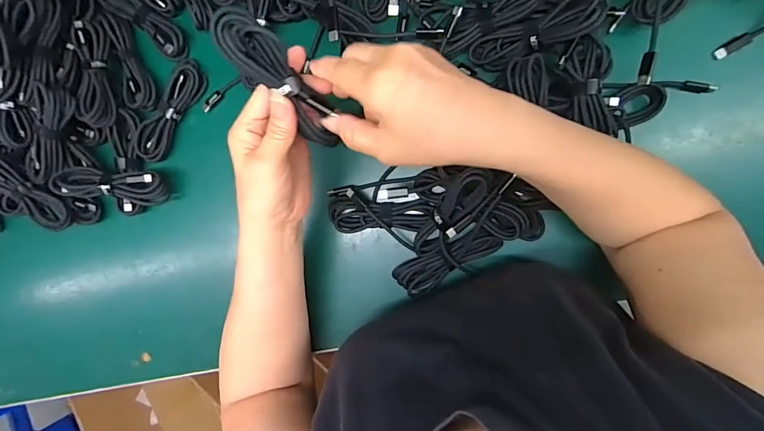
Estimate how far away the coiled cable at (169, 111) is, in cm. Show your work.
Endpoints: (198, 63), (142, 159)
Physical size ≈ 11.9 cm
Size in pixels = √((198 - 142)² + (159 - 63)²) = 111 px
Focal length ≈ 400 px
Distance from the camera = focal length · physical size / size in pixels = 400 · 11.9 / 111 = 42.9 cm
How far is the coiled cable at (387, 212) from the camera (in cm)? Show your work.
Endpoints: (328, 214), (431, 214)
Physical size ≈ 10.3 cm
Size in pixels = 431 - 328 = 103 px
Distance from the camera = focal length · physical size / size in pixels = 400 · 10.3 / 103 = 40.0 cm
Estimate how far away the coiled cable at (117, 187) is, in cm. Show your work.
Endpoints: (48, 182), (169, 190)
Physical size ≈ 13.0 cm
Size in pixels = √((169 - 48)² + (190 - 182)²) = 121 px
Distance from the camera = focal length · physical size / size in pixels = 400 · 13.0 / 121 = 43.0 cm
